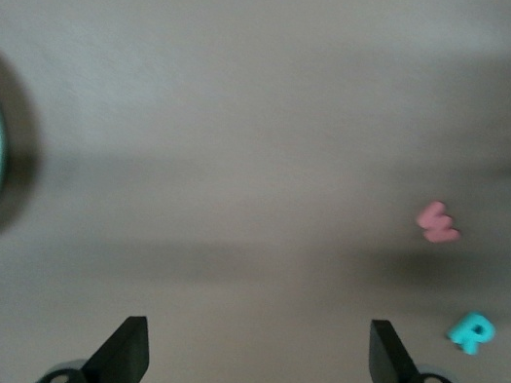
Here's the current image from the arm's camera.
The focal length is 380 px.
**In the real world, how wide is the teal letter at (472, 330)?
1. 69 mm
2. 34 mm**
2.

**how far is the pink letter at (438, 223) from the teal letter at (472, 330) in real life
1. 104 mm
2. 47 mm
3. 22 mm**
1.

**From where this photo was taken, how far away is the pink letter at (438, 223)?
1. 157 mm
2. 320 mm**
2.

